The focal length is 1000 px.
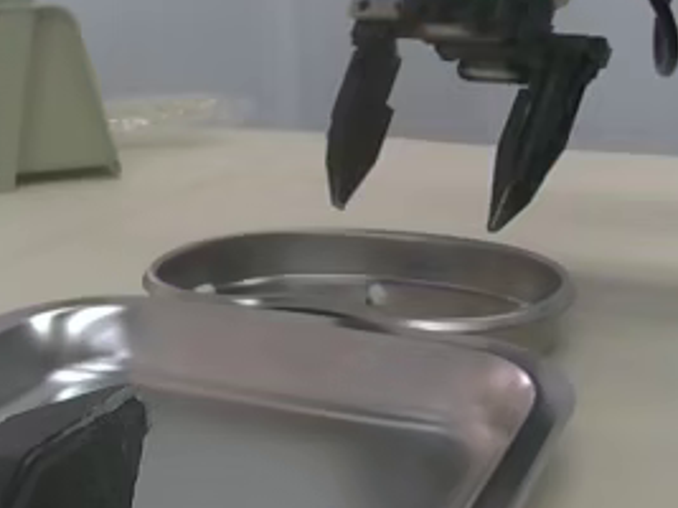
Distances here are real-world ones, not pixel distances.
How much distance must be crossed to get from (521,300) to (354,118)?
102 millimetres

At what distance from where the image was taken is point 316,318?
1.111ft

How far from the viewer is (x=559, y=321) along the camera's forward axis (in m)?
0.393

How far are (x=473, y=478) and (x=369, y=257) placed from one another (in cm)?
18.6

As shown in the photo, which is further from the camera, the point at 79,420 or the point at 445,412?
the point at 445,412

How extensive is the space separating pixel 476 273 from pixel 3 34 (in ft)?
1.219

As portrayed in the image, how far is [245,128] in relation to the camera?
86.2 cm

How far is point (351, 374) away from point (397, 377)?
0.016 meters

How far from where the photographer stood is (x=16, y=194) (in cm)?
64.3

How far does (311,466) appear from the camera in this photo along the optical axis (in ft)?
0.938

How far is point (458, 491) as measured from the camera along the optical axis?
0.890 ft

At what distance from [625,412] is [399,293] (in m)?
0.137

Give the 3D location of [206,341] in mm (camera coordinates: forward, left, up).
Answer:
(349, 44, -31)

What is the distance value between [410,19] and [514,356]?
15.0 cm

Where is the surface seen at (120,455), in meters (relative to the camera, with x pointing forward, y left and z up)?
(0.094, 0.020, -0.019)

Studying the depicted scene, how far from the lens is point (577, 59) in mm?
384

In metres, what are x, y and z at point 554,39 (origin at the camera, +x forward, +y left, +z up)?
(0.384, -0.084, 0.082)

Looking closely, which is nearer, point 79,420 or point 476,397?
point 79,420

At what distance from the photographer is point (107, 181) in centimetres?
67.5

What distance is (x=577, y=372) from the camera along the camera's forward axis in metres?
0.344
